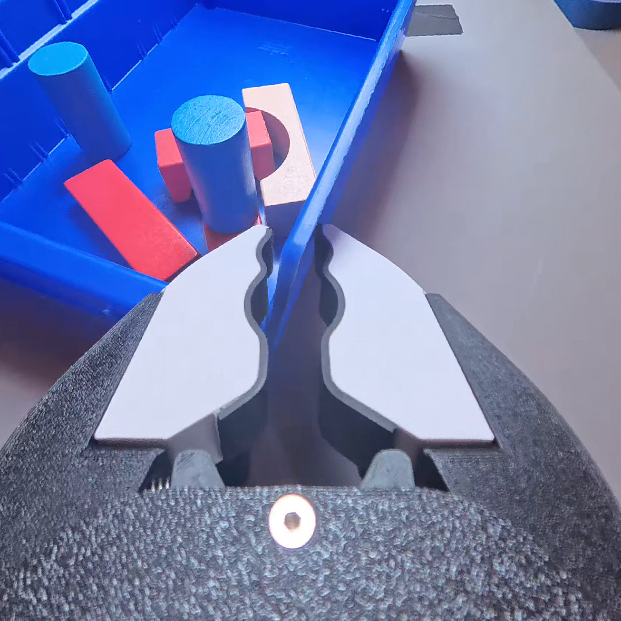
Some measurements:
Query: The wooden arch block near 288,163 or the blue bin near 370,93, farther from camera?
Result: the wooden arch block
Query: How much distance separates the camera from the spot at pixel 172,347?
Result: 81mm
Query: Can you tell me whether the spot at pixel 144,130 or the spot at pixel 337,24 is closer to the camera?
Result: the spot at pixel 144,130
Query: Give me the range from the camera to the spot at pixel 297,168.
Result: 183mm
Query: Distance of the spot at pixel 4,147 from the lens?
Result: 198mm
